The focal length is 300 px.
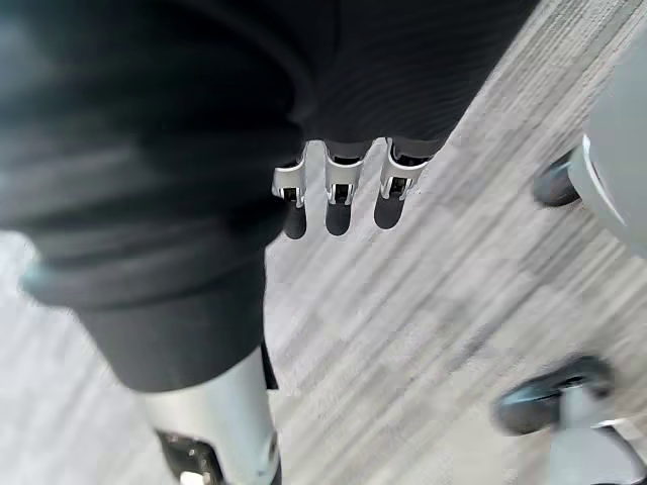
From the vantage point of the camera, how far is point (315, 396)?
64.9 cm

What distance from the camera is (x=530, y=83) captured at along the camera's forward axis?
50.2cm

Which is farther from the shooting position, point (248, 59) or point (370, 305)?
point (370, 305)

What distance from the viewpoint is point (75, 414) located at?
3.086 ft

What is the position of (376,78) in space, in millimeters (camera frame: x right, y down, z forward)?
(14, -42, 73)

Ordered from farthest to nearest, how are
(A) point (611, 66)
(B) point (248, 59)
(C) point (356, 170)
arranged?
1. (A) point (611, 66)
2. (C) point (356, 170)
3. (B) point (248, 59)

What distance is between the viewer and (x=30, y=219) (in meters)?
0.047

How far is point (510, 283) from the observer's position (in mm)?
523

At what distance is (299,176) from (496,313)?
51.6cm

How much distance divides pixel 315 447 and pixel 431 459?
0.230 meters

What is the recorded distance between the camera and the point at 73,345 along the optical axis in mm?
935

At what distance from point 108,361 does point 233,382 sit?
26mm

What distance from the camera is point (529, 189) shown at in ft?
1.668

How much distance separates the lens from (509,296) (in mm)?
524

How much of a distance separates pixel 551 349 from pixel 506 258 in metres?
0.164

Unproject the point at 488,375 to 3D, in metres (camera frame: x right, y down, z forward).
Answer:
(0.301, 0.209, 0.537)

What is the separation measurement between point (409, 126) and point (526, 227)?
52.5 centimetres

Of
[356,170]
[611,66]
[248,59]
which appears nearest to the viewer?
[248,59]

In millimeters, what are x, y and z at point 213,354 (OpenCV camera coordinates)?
(-20, 20, 61)

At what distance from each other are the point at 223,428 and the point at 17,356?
1.451 m

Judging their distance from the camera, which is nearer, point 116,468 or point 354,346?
point 354,346

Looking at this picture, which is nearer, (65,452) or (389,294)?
(389,294)

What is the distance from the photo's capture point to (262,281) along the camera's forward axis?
69 mm
